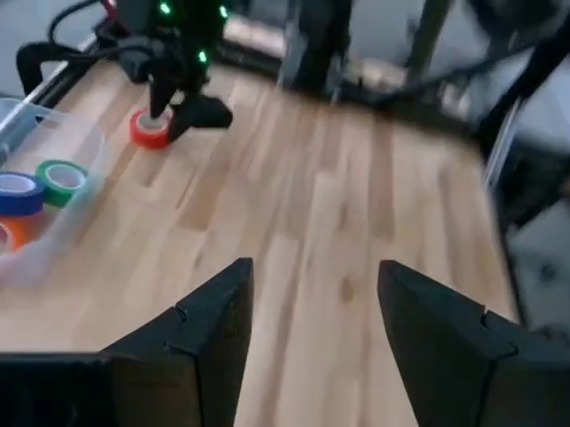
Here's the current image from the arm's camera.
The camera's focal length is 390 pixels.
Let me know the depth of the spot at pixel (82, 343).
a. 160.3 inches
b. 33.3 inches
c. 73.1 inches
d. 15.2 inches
d. 15.2 inches
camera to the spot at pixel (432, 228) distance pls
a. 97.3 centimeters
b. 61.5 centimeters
b. 61.5 centimeters
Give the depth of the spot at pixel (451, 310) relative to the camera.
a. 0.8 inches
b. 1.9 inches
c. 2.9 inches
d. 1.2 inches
c. 2.9 inches
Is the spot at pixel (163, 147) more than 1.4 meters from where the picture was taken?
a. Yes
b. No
b. No
